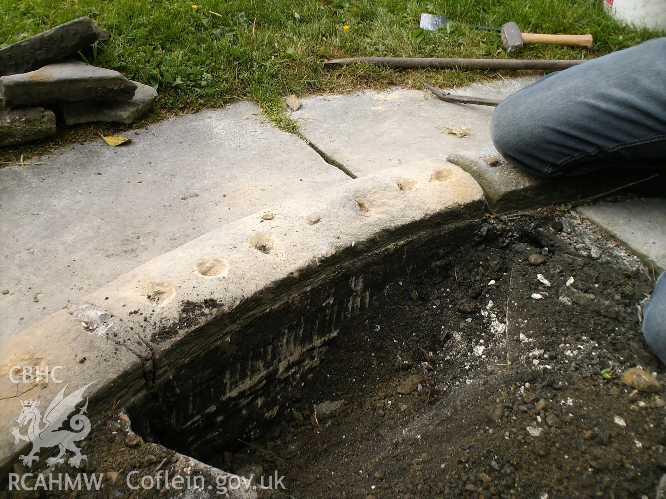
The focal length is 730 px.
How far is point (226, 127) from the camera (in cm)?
182.7
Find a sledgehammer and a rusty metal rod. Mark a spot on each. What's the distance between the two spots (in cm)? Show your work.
Sledgehammer: pixel (527, 38), depth: about 231.2 cm
Rusty metal rod: pixel (453, 63), depth: about 217.5 cm
Gap across the image: about 28.1 cm
Depth gap = 231.2 - 217.5 = 13.7 cm
Total distance = sqrt(gap across the image^2 + depth gap^2) = sqrt(28.1^2 + 13.7^2) = 31.3 cm
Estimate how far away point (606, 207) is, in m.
1.419
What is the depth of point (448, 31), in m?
2.322
